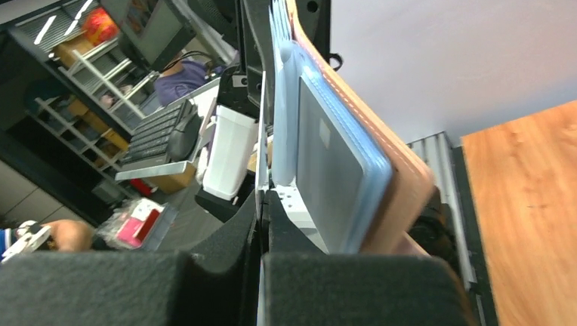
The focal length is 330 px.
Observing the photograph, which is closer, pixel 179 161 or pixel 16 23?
pixel 179 161

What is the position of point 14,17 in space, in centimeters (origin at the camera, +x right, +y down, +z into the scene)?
(-306.0, -162.5, 346.1)

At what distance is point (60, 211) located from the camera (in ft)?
11.65

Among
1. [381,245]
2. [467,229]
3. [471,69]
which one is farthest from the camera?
[471,69]

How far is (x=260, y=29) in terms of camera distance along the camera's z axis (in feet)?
0.68

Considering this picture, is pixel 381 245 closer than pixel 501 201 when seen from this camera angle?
Yes

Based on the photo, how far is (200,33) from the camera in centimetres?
61.9

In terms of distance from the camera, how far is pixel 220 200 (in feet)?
1.64

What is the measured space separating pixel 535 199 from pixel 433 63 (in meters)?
0.30

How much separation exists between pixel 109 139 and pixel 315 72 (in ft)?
15.98

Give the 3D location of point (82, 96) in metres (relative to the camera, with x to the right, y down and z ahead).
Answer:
(-2.582, -0.830, 3.943)

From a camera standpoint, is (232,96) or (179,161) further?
(179,161)

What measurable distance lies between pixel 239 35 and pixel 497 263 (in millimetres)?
468

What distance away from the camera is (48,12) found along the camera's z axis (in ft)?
12.50

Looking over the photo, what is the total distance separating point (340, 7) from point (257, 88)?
17.56 inches

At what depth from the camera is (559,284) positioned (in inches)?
16.14

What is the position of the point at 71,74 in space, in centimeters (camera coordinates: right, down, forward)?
(-261.7, -107.0, 377.4)

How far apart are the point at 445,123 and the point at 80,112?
15.054 feet

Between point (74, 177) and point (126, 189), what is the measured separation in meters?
0.70

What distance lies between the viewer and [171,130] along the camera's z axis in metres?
0.64

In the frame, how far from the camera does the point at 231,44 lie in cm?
33.0

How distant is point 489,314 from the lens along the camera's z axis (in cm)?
43.9

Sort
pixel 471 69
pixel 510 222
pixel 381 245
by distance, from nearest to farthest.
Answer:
pixel 381 245 < pixel 510 222 < pixel 471 69
